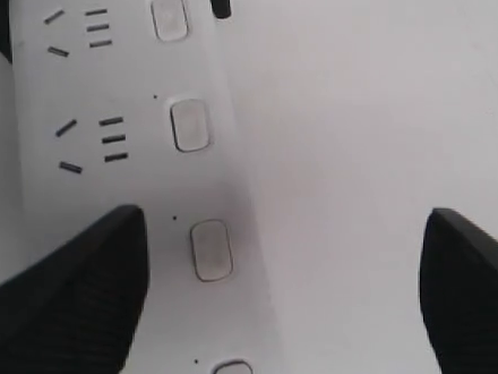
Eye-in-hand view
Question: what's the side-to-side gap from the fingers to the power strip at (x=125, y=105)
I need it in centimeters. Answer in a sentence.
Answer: With respect to the gripper tips, the lateral displacement of the power strip at (x=125, y=105) is 5.2 centimeters left.

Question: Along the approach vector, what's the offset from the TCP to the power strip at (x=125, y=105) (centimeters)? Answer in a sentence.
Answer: Along the tool axis, the power strip at (x=125, y=105) sits beyond the tool tip by 7.6 centimeters.

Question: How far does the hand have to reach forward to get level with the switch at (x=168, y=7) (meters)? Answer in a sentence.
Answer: Along the tool axis, the switch at (x=168, y=7) sits beyond the tool tip by 0.101 meters.

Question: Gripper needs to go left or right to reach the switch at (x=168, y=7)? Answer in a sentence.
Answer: The switch at (x=168, y=7) is positioned to the gripper's left.

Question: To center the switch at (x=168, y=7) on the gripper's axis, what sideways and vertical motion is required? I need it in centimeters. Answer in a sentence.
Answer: Aligning the claw with the switch at (x=168, y=7) in the gripper's frame takes 4.0 centimeters left and 4.1 centimeters up.

